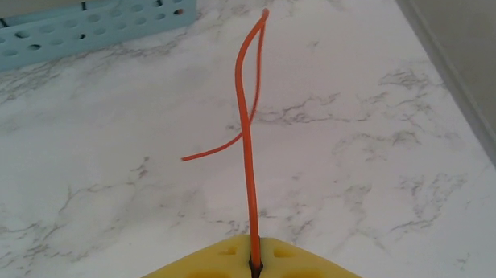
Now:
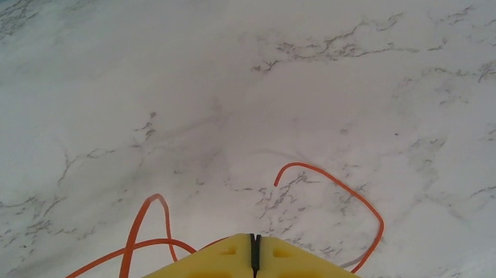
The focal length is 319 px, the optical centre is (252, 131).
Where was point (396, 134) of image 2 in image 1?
[334, 182]
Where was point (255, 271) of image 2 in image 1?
on the gripper
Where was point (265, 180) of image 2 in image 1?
[234, 214]
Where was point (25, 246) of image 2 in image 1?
[22, 267]
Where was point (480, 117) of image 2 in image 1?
[394, 171]
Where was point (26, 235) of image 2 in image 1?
[25, 257]
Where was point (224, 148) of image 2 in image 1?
[202, 187]
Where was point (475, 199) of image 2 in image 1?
[393, 233]
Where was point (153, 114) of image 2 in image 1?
[146, 158]
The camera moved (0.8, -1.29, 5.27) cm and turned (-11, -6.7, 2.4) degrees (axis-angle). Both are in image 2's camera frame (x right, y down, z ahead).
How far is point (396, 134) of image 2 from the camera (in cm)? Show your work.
In image 1: (334, 182)
Lens distortion: small
Corrected for the turn = (334, 182) rotated by (11, 6.7, -2.4) degrees = (375, 117)
Disparity in x = 375 − 396 = -21 px
Pixels from centre = 375 − 252 = 123 px
Depth = (focal length × move right − pixels from centre × move ahead) / disparity = (319 × 0.8 − 123 × 5.27) / (-21) = (255.2 − 648.21) / (-21) = -393.01 / (-21) = 18.7 cm
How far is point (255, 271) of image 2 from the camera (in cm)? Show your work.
In image 1: it moves with the camera, so can't triangulate
Depth by eye ≈ 7.0 cm
